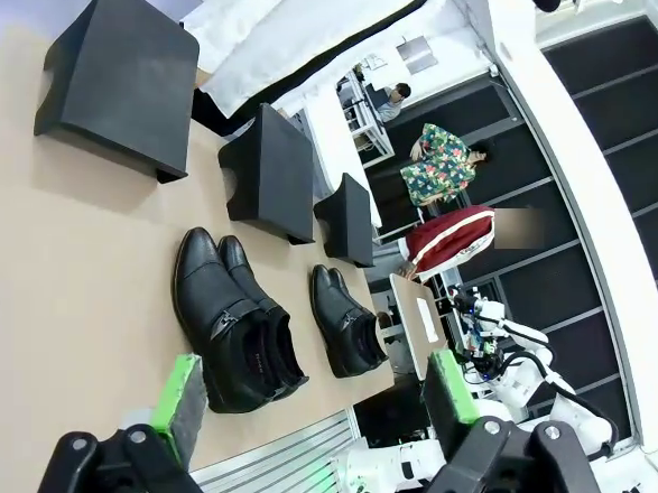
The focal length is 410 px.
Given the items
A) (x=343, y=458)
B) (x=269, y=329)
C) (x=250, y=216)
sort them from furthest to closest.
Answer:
1. (x=343, y=458)
2. (x=250, y=216)
3. (x=269, y=329)

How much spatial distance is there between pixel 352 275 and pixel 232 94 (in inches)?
25.13

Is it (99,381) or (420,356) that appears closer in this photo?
(99,381)

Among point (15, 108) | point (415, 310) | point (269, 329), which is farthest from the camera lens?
point (415, 310)

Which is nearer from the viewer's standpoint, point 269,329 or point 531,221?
point 269,329

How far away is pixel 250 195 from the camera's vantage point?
720 mm

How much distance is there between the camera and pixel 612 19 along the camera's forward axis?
3780 mm

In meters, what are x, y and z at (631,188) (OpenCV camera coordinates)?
(3.431, -0.659, 3.672)

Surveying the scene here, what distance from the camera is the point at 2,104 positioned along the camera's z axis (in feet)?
1.124

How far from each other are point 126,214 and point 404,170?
2973 millimetres

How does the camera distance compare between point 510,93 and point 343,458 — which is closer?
point 343,458

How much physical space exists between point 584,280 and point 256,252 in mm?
4501

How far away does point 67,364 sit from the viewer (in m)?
0.340

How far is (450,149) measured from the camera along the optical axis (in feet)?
10.422

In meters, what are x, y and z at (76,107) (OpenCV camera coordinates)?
(-0.281, -0.157, 0.375)

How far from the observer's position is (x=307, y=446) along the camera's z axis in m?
0.912

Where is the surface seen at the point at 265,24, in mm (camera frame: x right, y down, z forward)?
(-139, -496, 805)

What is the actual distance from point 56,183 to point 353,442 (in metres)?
1.066

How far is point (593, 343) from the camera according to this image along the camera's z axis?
3839 mm

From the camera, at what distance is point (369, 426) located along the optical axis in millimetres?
2196

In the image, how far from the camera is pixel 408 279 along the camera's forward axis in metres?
2.480

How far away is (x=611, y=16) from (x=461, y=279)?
4143mm

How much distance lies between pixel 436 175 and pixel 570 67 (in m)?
2.964
